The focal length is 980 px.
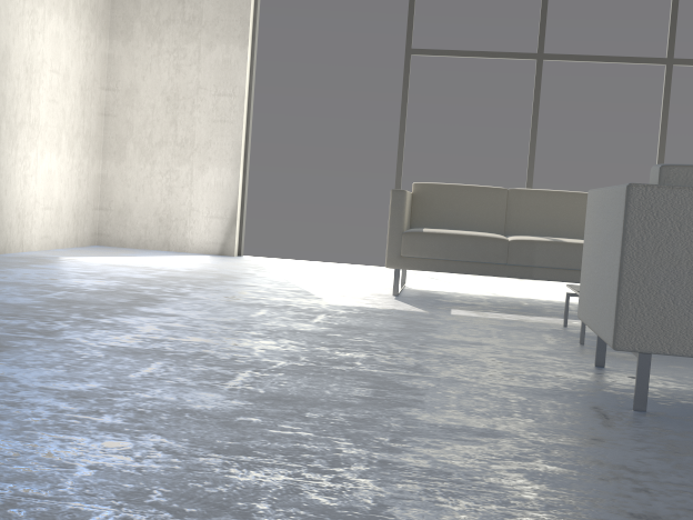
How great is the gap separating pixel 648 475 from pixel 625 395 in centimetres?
93

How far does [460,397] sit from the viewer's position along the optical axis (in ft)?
8.68

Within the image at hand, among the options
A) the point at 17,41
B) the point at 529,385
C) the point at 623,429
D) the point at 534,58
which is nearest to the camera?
the point at 623,429

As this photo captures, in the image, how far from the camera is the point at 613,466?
2.04 metres

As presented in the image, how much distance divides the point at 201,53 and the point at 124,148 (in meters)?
1.01

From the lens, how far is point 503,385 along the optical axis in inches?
114

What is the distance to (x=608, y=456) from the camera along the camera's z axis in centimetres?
212

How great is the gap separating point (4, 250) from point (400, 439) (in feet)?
16.4

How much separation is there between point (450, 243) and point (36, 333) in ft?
9.24

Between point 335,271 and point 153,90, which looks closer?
point 335,271

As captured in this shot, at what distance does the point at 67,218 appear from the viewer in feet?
24.6

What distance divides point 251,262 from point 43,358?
472 cm

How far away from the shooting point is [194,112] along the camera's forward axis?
26.3ft

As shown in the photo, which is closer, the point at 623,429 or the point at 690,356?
the point at 623,429

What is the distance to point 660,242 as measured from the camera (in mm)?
2615

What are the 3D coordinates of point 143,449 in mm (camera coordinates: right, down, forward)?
(-384, 359, 1843)

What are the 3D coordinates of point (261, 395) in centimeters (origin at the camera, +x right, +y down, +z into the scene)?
(-21, 34, 245)

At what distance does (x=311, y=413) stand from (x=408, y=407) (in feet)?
0.95

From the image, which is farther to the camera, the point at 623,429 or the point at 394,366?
the point at 394,366

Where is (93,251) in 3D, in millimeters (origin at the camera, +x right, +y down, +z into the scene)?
(-1921, -63, 7366)

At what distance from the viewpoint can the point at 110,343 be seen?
306 centimetres

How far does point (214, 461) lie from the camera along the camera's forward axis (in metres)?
1.80

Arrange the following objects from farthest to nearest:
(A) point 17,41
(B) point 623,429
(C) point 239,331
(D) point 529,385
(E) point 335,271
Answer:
(E) point 335,271 → (A) point 17,41 → (C) point 239,331 → (D) point 529,385 → (B) point 623,429
